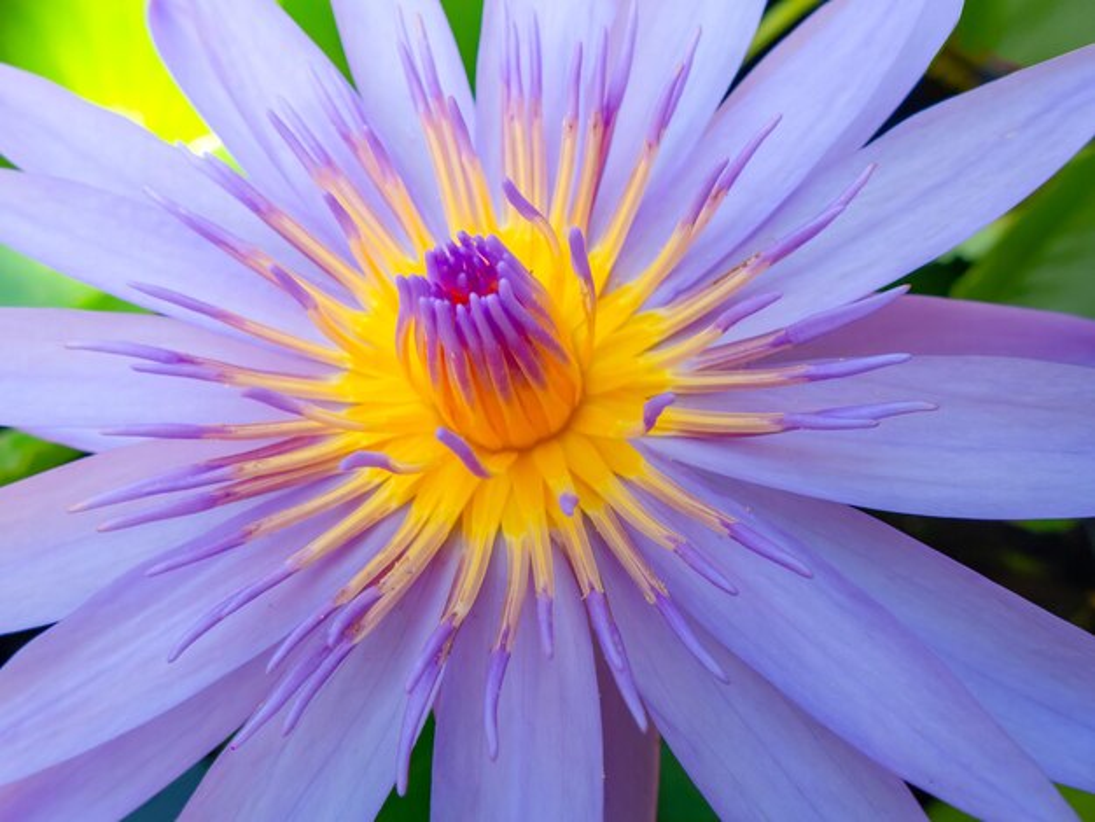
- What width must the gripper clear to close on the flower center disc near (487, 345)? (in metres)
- Around 0.016 m.
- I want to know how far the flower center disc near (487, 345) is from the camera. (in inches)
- Around 6.3 in.
